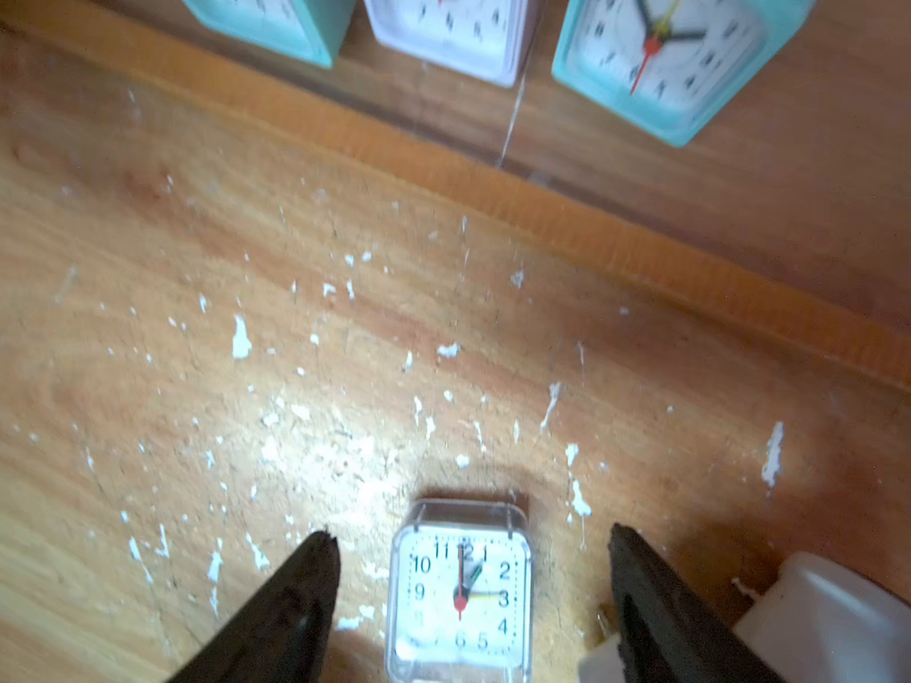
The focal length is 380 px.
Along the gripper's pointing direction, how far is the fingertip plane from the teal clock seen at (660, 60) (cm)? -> 9.4 centimeters
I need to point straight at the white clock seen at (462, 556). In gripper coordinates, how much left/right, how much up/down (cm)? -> Left: 0.5 centimeters, then down: 6.3 centimeters
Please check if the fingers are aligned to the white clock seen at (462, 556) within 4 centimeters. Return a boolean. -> False
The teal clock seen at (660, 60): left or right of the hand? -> Right
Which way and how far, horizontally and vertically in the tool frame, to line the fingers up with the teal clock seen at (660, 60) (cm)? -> Right: 6.3 centimeters, then up: 10.7 centimeters
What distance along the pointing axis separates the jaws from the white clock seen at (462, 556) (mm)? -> 43 millimeters
